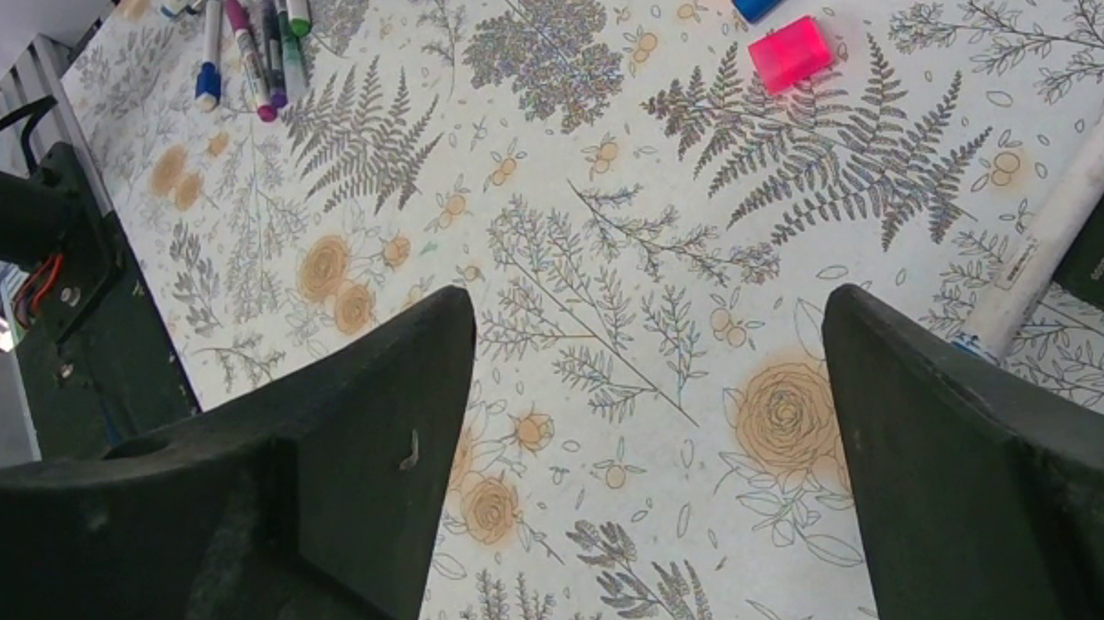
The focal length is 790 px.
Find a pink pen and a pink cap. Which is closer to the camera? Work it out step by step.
Pink pen: at (232, 6), depth ≈ 59.8 cm
Pink cap: at (791, 55), depth ≈ 33.6 cm
Comparison: 33.6 < 59.8
Closer to the camera: pink cap
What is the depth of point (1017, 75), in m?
0.300
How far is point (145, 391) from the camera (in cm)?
49.3
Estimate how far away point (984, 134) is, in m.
0.299
